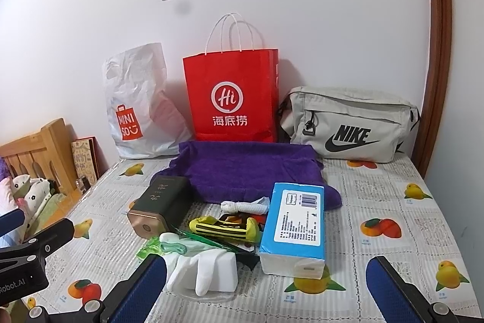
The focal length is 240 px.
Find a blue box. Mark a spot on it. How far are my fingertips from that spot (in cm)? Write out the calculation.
Where the fingertips would meet: at (269, 253), depth ≈ 12.9 cm
Blue box: at (292, 247), depth ≈ 30.9 cm
Forward = object depth - fingertip depth = 30.9 - 12.9 = 18.0 cm
Right of the fingertips ≈ 3.3 cm
Down from the fingertips ≈ 4.2 cm
Distance = √(forward² + right² + down²) = √(18.0² + 3.3² + 4.2²) = 18.8 cm
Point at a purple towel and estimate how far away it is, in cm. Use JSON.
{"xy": [222, 171], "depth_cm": 56.5}
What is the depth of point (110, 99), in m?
0.516
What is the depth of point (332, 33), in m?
0.543
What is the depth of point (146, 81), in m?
0.494
